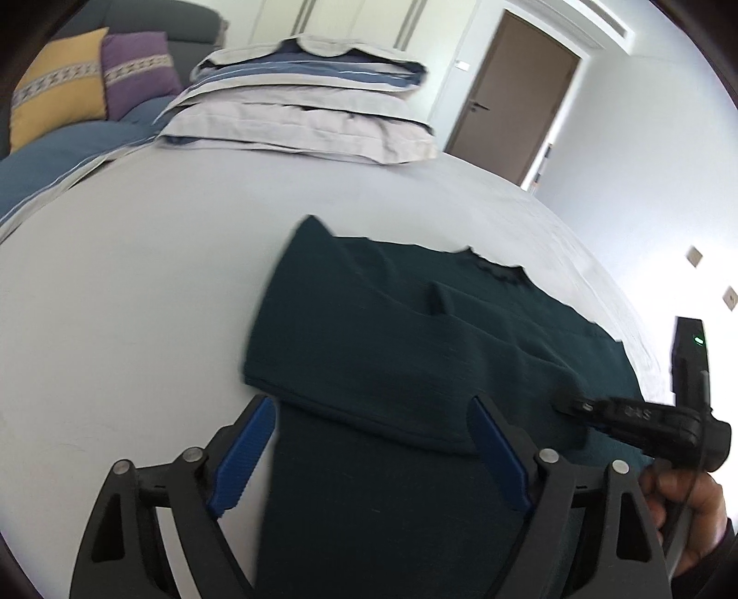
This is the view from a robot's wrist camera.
**I need the actual distance from the dark green sweater at (415,369) to the brown door at (512,97), not the on-screen one.**
2830 millimetres

**How far does the brown door at (512,97) lie from the point of view of this shot?**
1738 millimetres

**Measure the straight-line distance from point (273,377) to point (300,102).**
626 millimetres

**Estimate how far from the lens the dark green sweater at (415,369) is.**
203 millimetres

**Looking from the camera, how much further away is point (392,111) than point (382,456)?**
370 millimetres

**Measure the straight-line distance from point (238,406) to point (392,111).**
657 millimetres

**Determine the distance from point (498,112) to point (382,456).**
2845 millimetres

**Under 72 millimetres from the camera, point (238,406)? Yes or no?**
No

